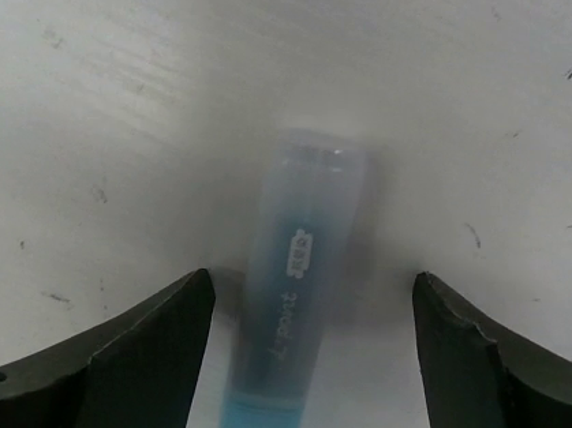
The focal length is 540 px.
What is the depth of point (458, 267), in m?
0.15
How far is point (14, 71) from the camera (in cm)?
12.1
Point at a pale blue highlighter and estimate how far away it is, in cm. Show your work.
Position in the image: (313, 181)
Edge pixels: (242, 308), (322, 328)
Apparent size = √((322 − 242)² + (328 − 308)²) = 82 px
Physical size ≈ 2.2 cm
Distance from the camera = focal length × physical size ÷ apparent size = 540 × 2.2 ÷ 82 = 14.5 cm
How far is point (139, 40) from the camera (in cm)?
11.9
